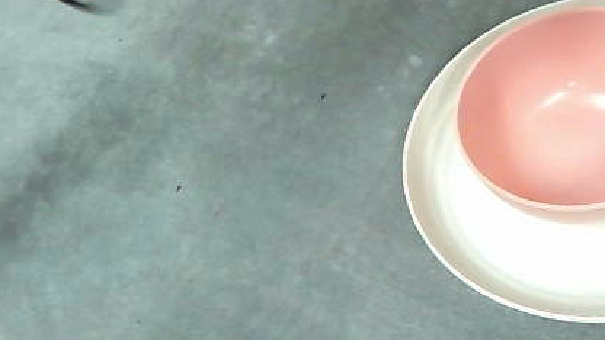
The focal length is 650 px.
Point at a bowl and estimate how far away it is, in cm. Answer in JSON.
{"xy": [583, 106], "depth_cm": 38.7}
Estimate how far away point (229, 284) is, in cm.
41.5
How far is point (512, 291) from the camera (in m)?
0.34
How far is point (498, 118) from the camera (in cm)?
37.9
